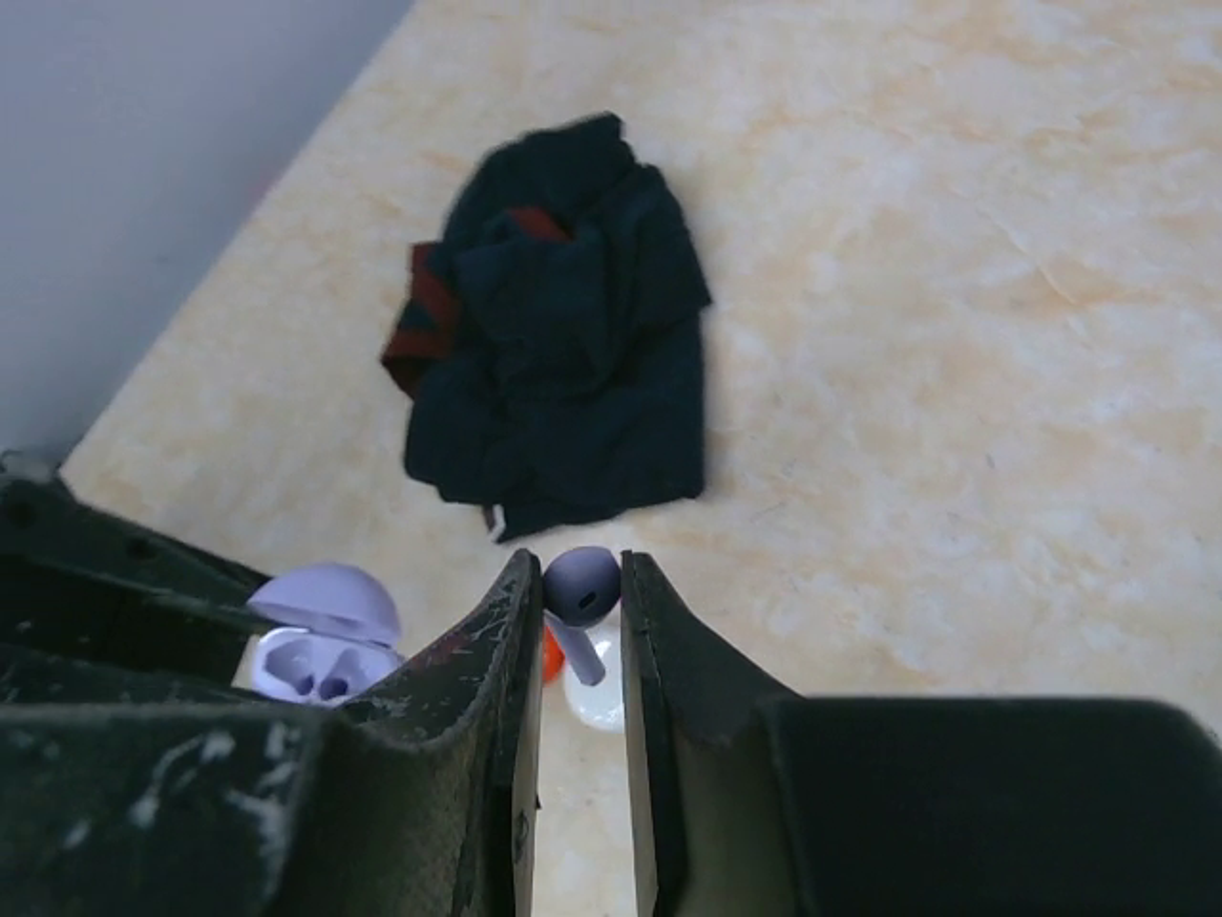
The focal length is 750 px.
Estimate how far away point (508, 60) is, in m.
0.563
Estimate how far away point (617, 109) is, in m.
0.503
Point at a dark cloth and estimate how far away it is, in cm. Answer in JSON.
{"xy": [545, 354], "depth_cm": 38.1}
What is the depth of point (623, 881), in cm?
34.2
